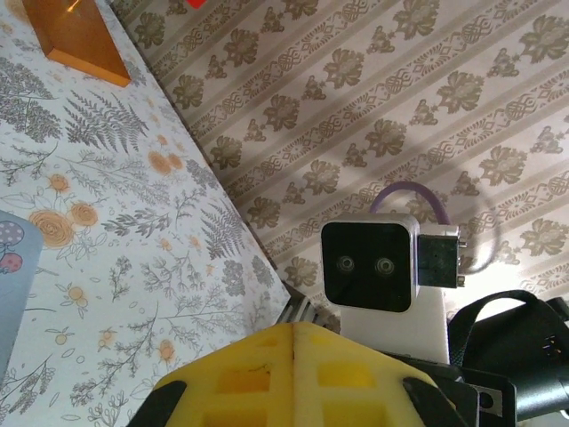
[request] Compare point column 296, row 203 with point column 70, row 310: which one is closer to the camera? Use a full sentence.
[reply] Looking at point column 296, row 203 and point column 70, row 310, what sits nearer the lens is point column 70, row 310.
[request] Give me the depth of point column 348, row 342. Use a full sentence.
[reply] In this image, the depth of point column 348, row 342 is roughly 7.8 centimetres.
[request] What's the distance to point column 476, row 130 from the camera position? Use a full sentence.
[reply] The distance between the lens and point column 476, row 130 is 56.6 centimetres.
